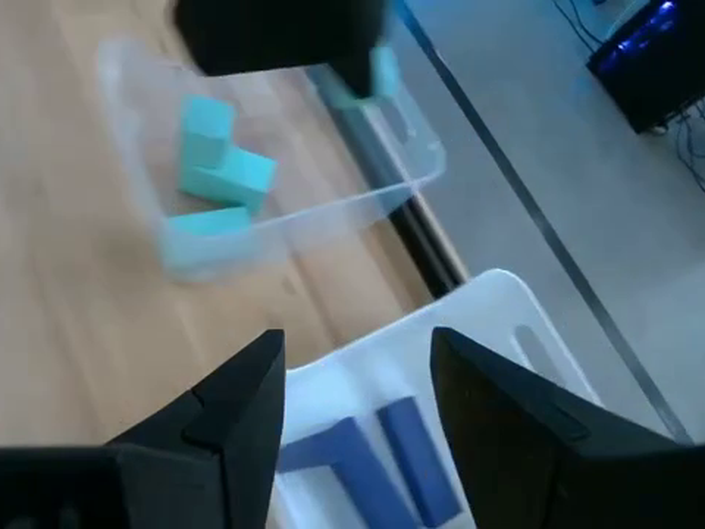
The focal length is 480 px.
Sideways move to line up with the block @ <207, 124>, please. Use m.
left 0.08m
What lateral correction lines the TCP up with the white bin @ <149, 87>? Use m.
left 0.14m
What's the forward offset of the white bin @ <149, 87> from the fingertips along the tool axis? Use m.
0.29m
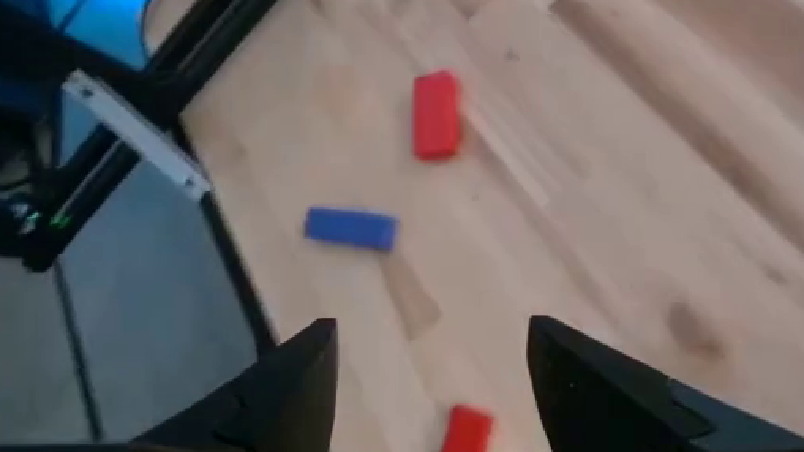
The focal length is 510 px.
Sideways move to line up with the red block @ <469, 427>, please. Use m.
right 0.04m
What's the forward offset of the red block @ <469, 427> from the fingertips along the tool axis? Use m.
0.16m
